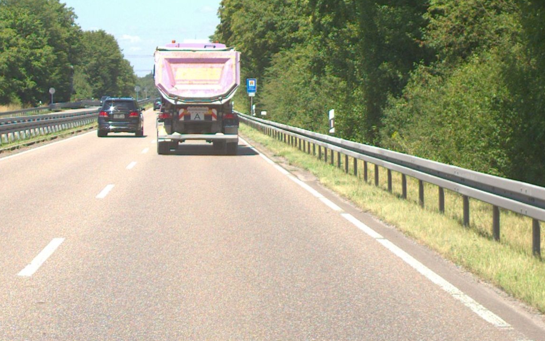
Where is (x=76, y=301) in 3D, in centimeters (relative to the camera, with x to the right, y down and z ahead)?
(-153, 102, 1266)

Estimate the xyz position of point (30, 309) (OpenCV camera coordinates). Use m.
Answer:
(-1.83, 1.04, 12.21)

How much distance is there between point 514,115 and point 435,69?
14.7 m

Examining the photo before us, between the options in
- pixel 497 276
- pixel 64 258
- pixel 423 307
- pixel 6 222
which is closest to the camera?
pixel 423 307

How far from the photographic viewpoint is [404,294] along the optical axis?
13415mm

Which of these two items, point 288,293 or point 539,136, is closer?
point 288,293

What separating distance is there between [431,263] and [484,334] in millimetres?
4768

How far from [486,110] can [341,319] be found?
915 inches

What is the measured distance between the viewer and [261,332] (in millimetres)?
11050

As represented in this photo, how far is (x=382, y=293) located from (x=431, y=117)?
2977 cm

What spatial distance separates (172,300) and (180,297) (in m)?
0.29

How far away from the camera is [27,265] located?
15398 mm

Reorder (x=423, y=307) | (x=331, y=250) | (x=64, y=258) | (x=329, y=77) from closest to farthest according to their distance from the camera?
(x=423, y=307)
(x=64, y=258)
(x=331, y=250)
(x=329, y=77)

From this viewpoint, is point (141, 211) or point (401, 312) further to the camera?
point (141, 211)

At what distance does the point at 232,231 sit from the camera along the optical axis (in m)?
19.6

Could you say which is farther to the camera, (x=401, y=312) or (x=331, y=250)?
(x=331, y=250)

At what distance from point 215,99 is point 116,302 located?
112 feet

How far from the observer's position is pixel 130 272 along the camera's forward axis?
1491 cm

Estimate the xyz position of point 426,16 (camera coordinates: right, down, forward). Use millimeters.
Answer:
(4470, -4443, 47349)

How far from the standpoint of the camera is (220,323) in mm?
11605

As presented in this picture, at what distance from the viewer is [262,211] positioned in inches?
906

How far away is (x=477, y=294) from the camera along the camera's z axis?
13.4 meters

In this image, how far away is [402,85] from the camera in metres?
49.7
